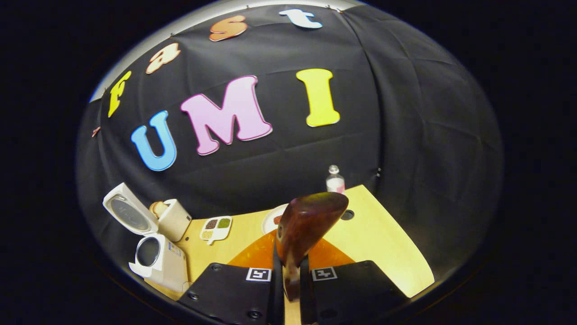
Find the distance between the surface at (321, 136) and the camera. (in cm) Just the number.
63.9
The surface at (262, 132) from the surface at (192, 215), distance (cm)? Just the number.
67.9
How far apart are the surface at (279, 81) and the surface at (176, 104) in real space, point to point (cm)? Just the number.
48.7
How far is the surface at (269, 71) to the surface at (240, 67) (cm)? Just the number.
12.8
